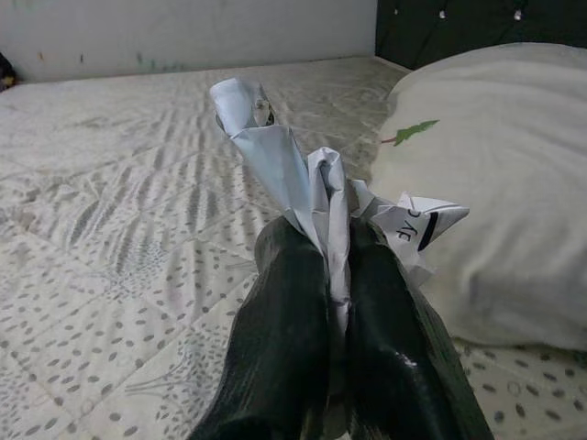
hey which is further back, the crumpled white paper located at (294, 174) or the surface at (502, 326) The surface at (502, 326).
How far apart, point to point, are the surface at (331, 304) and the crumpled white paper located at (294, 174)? 0.029 m.
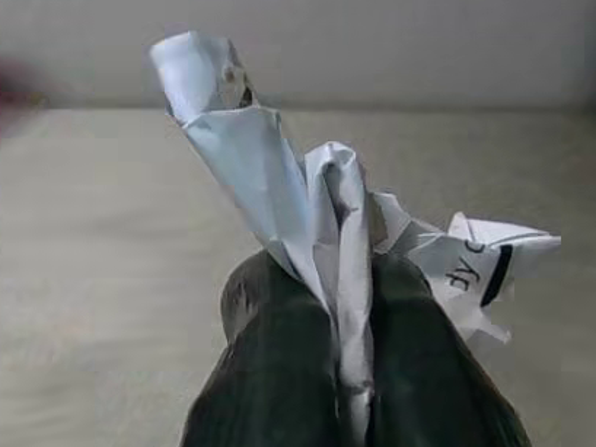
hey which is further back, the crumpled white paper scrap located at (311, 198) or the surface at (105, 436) The surface at (105, 436).
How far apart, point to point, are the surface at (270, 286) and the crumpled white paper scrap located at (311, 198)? 0.013 m.
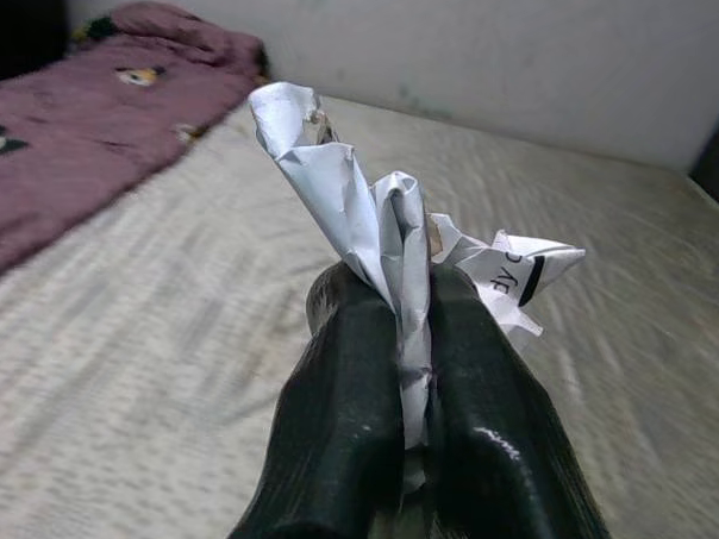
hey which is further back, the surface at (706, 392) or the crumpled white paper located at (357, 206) The surface at (706, 392).
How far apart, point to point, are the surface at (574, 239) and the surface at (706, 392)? 0.354 m.
